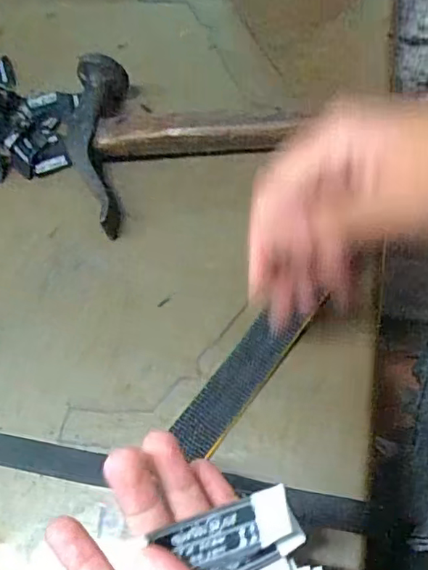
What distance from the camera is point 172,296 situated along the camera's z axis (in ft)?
1.14

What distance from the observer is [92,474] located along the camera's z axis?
29.7cm

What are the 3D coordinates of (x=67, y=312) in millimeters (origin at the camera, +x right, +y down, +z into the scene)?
(-87, 19, 353)

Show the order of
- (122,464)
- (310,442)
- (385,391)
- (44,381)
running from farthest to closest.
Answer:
(385,391) > (44,381) > (310,442) > (122,464)

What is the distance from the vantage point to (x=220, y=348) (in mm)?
322

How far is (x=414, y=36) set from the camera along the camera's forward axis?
0.58 m

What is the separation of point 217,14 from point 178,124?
12.9 centimetres

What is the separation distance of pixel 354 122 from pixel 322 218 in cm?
4.6

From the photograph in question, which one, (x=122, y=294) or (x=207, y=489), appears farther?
(x=122, y=294)

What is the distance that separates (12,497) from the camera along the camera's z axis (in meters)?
0.30

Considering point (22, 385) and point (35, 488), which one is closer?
point (35, 488)

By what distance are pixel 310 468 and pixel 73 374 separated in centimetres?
14.4

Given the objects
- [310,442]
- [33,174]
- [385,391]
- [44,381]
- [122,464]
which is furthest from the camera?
[385,391]

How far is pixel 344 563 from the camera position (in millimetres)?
260

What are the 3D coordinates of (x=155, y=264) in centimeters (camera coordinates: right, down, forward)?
(-3.5, -1.0, 35.9)

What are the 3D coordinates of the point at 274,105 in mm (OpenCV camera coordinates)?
(43, -120, 409)

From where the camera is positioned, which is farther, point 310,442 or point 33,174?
point 33,174

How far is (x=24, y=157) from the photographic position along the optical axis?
400mm

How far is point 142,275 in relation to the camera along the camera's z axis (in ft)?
1.17

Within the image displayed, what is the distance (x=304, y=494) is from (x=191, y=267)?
0.500 ft

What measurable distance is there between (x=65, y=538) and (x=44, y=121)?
294 millimetres

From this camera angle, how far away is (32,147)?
0.41 meters
